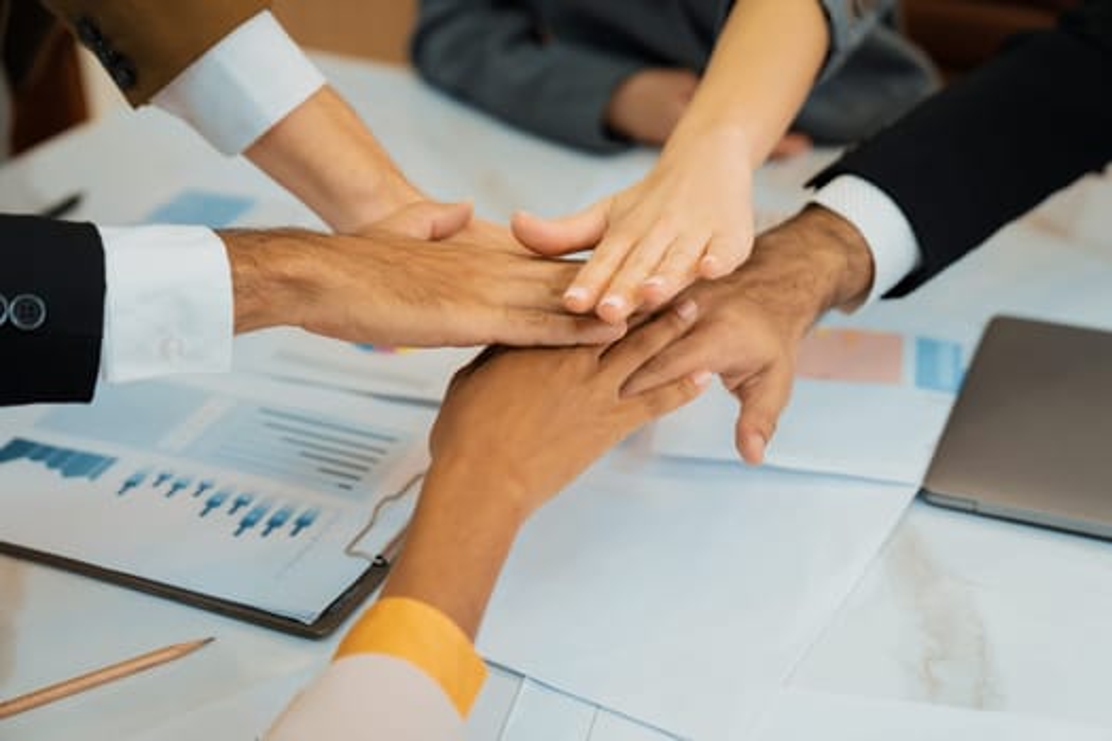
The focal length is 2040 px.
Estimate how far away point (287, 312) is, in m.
1.191
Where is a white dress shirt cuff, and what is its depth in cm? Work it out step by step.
Location: (242, 85)
Edge pixels: (183, 119), (301, 51)
Span in the image = √((301 - 183)² + (119 - 51)²) = 136 px
True span ≈ 9.4 cm
Distance = focal length × true span / span in the image = 2040 × 9.4 / 136 = 141.0 cm
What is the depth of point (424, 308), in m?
1.225
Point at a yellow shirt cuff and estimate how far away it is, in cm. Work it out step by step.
Location: (420, 646)
Edge pixels: (363, 615), (486, 678)
Span in the image = √((486 - 363)² + (678 - 615)²) = 138 px
True span ≈ 7.0 cm
Distance = focal length × true span / span in the image = 2040 × 7.0 / 138 = 103.5 cm
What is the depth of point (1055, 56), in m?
1.509
